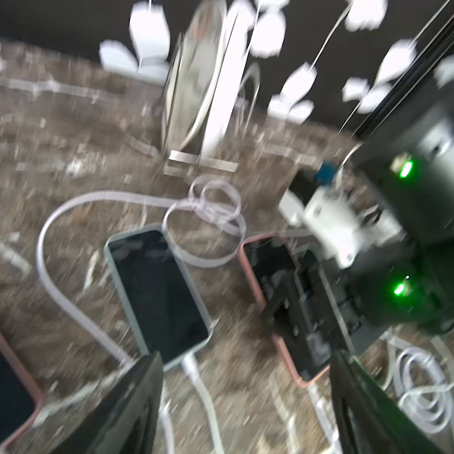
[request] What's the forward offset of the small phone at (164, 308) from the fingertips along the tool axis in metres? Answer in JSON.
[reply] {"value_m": 0.148}
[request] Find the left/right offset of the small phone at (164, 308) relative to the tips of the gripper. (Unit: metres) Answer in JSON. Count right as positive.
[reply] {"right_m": -0.089}
